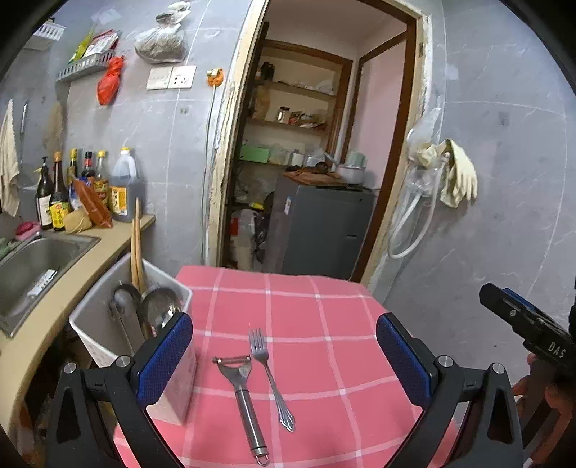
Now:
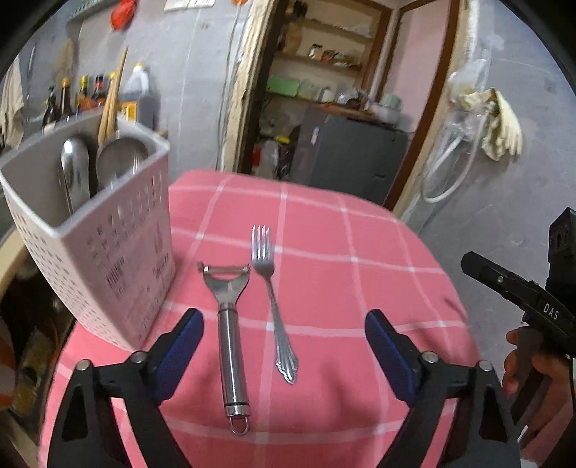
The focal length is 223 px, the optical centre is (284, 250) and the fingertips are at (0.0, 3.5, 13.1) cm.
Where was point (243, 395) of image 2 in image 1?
[262, 442]
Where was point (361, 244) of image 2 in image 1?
[333, 324]
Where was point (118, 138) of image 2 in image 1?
[154, 289]
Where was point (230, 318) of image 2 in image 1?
[244, 395]
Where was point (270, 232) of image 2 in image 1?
[262, 328]
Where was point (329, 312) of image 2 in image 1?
[312, 381]
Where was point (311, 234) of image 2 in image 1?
[292, 323]
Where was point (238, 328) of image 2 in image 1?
[251, 401]
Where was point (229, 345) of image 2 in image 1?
[247, 413]
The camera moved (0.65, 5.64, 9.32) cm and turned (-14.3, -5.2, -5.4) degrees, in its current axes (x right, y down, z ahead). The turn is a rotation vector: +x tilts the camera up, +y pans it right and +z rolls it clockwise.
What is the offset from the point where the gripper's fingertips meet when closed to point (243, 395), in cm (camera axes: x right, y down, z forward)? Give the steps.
Same point in image 1: (262, 442)
Lens distortion: too large to triangulate
Depth ≈ 13.5 cm
Right of the camera ≈ -2.9 cm
Down from the camera ≈ 10.5 cm
Offset = (right, down, depth) - fingertips = (-2.9, 10.5, 13.5) - (0.0, 3.5, 13.1) = (-2.9, 7.0, 0.4) cm
Between the fingers? no
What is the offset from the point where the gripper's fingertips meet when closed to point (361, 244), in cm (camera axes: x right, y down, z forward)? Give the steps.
Same point in image 1: (333, 324)
Lens distortion: too large to triangulate
Depth ≈ 31.0 cm
Right of the camera ≈ 11.2 cm
Down from the camera ≈ -0.9 cm
Offset = (right, down, depth) - fingertips = (11.2, -0.9, 31.0) - (0.0, 3.5, 13.1) = (11.2, -4.4, 17.9) cm
Between the fingers? no
